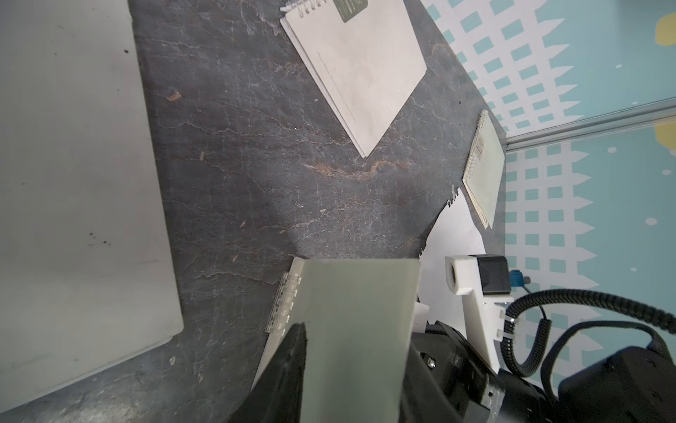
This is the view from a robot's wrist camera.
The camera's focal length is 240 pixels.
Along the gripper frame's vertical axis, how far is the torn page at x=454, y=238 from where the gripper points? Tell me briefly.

Move 14.8 cm down.

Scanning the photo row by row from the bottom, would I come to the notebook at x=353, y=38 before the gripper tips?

No.

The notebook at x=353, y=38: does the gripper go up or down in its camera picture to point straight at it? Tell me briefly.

Nudge it up.

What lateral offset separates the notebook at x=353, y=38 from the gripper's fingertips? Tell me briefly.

Roughly 1.4 cm right.

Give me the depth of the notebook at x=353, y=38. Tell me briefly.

Depth: 26.5 cm.

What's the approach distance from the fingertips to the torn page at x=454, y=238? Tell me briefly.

28.3 cm or so.

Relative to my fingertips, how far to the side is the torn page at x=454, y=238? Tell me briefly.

It comes to 19.9 cm right.

